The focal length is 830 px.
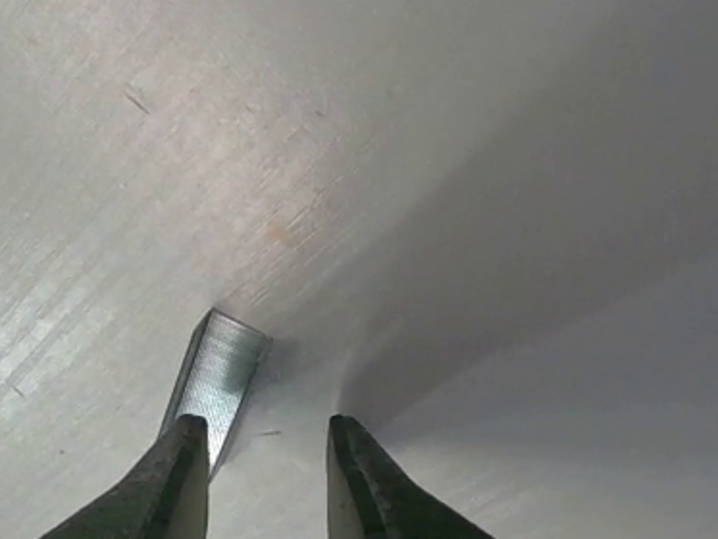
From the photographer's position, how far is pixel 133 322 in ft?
0.489

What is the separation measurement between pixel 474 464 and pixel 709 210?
0.185ft

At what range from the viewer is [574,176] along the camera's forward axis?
12.0 centimetres

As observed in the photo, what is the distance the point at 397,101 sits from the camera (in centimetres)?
12.1

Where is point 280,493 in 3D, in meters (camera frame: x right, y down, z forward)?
(-0.016, 0.044, 0.158)

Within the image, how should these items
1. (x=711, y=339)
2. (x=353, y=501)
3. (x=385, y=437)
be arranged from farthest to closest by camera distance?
(x=385, y=437)
(x=711, y=339)
(x=353, y=501)

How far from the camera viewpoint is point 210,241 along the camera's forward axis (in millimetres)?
138

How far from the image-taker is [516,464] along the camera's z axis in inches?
5.60

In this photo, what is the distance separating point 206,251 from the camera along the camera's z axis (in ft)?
0.456

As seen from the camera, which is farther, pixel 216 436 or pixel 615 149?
pixel 216 436

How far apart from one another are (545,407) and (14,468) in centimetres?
11.5

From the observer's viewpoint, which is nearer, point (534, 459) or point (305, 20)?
point (305, 20)

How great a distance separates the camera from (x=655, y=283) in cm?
12.4

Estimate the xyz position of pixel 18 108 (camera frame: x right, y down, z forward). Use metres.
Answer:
(-0.057, -0.027, 0.136)

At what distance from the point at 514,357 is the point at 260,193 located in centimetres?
4.8

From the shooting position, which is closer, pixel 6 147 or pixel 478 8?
pixel 478 8

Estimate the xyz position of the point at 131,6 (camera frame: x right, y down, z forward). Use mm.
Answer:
(-34, -39, 124)

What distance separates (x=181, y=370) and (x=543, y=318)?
0.215ft

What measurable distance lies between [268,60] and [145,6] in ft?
0.067

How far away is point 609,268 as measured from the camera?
12.4 cm

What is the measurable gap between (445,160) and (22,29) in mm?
70

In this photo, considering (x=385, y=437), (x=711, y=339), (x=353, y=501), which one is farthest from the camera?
(x=385, y=437)

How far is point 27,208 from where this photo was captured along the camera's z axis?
5.67 inches
